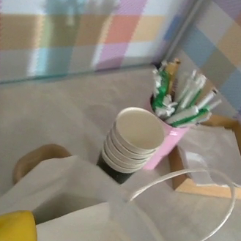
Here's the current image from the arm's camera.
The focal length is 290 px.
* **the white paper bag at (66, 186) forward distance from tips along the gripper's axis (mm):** 196
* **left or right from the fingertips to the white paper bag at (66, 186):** left
